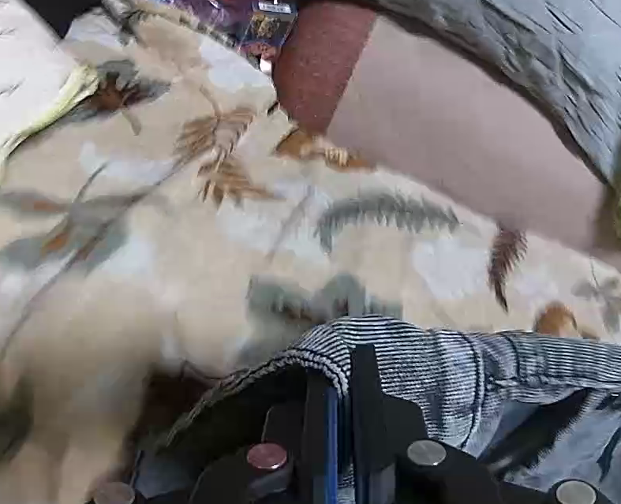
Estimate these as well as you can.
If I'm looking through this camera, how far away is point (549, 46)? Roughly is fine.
about 0.53 metres
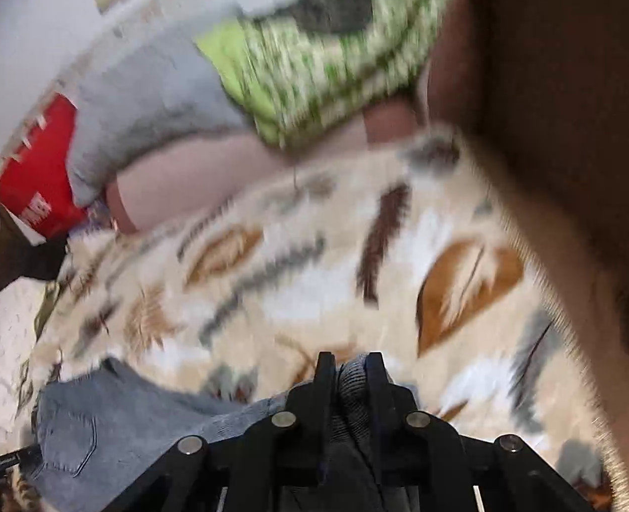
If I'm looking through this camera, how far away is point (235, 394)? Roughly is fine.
about 0.31 metres
